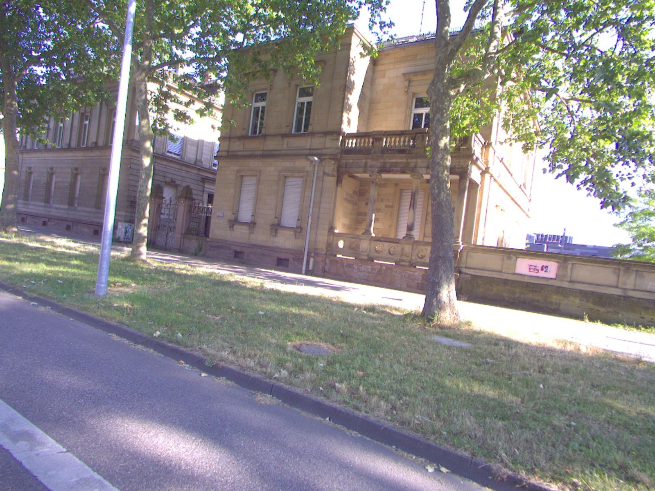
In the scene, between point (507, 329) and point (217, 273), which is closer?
point (507, 329)

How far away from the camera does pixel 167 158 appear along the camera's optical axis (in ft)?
83.1

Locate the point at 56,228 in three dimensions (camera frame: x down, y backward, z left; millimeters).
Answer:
(-1114, -28080, 18368)

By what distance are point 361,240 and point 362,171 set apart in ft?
8.38

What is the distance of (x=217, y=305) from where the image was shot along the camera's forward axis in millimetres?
7632

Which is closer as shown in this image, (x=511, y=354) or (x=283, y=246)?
(x=511, y=354)

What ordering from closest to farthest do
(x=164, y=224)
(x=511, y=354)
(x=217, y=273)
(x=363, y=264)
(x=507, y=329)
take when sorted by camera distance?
(x=511, y=354) → (x=507, y=329) → (x=217, y=273) → (x=363, y=264) → (x=164, y=224)

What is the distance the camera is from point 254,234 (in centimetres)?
1809

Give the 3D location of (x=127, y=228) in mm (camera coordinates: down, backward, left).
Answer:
(-900, -23081, 11217)

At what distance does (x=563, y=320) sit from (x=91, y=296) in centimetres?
1113

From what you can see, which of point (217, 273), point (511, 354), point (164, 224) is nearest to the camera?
point (511, 354)

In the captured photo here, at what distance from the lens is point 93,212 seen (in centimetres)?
2573

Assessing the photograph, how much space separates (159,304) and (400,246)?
360 inches

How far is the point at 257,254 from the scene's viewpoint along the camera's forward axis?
17903mm

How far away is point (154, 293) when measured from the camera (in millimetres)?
8268

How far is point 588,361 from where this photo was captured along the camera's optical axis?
20.2ft

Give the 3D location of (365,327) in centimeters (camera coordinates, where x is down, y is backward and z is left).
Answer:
(138, -701, -67)

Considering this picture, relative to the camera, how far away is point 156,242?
73.6 ft

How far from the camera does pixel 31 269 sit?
32.8 feet

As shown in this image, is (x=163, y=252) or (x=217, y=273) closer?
(x=217, y=273)

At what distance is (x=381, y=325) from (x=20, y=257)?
35.9ft

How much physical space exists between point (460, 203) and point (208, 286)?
8377 mm

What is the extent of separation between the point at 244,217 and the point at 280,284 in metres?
7.70
